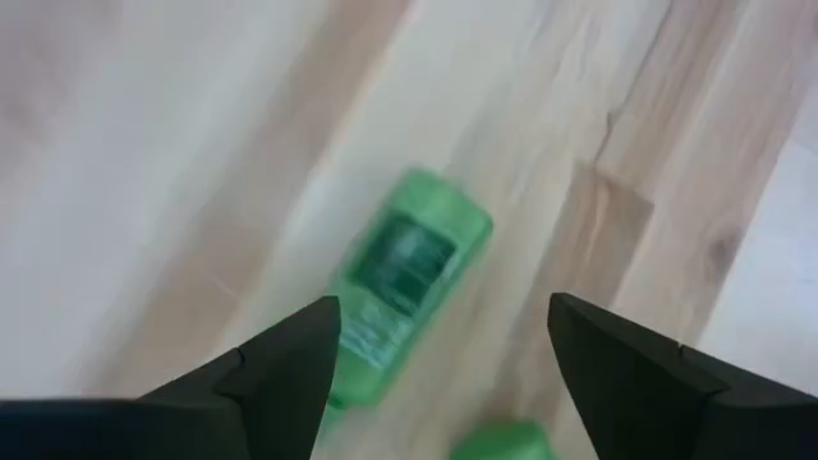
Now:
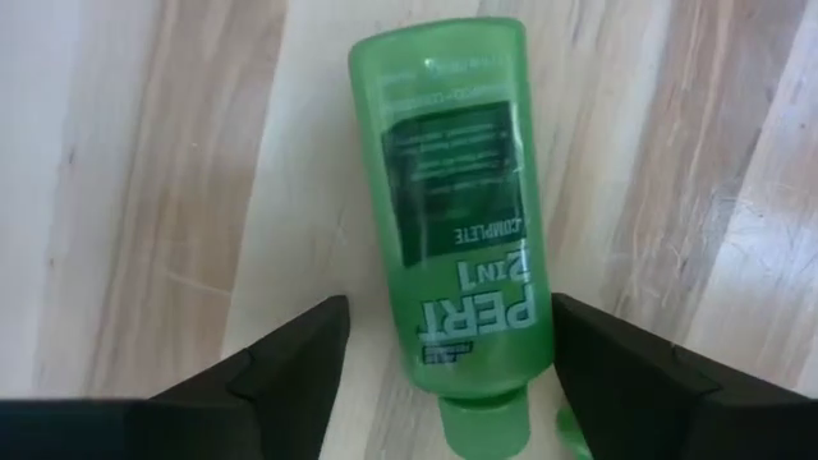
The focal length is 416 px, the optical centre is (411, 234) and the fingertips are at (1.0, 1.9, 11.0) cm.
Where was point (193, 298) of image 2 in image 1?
[215, 293]
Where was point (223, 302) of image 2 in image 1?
[233, 302]
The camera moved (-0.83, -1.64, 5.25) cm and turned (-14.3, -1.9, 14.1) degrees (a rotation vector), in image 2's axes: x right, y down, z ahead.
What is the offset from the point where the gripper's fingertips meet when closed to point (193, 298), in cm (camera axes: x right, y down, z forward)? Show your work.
Match in image 1: (215, 293)
Lens distortion: small
With the camera's turn undone = (215, 293) rotated by (14.3, 1.9, -14.1) degrees = (242, 233)
Shift in y = 233 − 298 = -65 px
Pixels from centre = 233 − 234 = -1 px
Depth = (focal length × move down − pixels from centre × move ahead) ÷ shift = (416 × (-1.64) − (-1) × 5.25) ÷ (-65) = (-682.24 − (-5.25)) ÷ (-65) = -676.99 ÷ (-65) = 10.4 cm
Right of the camera = (x − centre x) × depth ÷ focal length = (193 − 411) × 10.4 ÷ 416 = -5.5 cm
Down from the camera = (y − centre y) × depth ÷ focal length = (298 − 234) × 10.4 ÷ 416 = 1.6 cm
From the fingertips = (right, down, depth) − fingertips = (-5.5, 1.6, 10.4) − (1.0, 1.9, 11.0) = (-6.5, -0.3, -0.6) cm
Between the fingers? no
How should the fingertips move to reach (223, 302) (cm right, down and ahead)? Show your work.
Match in image 1: (233, 302)
Lens distortion: small
With the camera's turn undone = (233, 302) rotated by (14.3, 1.9, -14.1) degrees = (261, 237)
Shift in y = 237 − 302 = -65 px
Pixels from centre = 237 − 234 = 3 px
Depth = (focal length × move down − pixels from centre × move ahead) ÷ shift = (416 × (-1.64) − 3 × 5.25) ÷ (-65) = (-682.24 − 15.75) ÷ (-65) = -697.99 ÷ (-65) = 10.7 cm
Right of the camera = (x − centre x) × depth ÷ focal length = (223 − 411) × 10.7 ÷ 416 = -4.8 cm
Down from the camera = (y − centre y) × depth ÷ focal length = (302 − 234) × 10.7 ÷ 416 = 1.7 cm
From the fingertips = (right, down, depth) − fingertips = (-4.8, 1.7, 10.7) − (1.0, 1.9, 11.0) = (-5.8, -0.2, -0.3) cm
Between the fingers? no
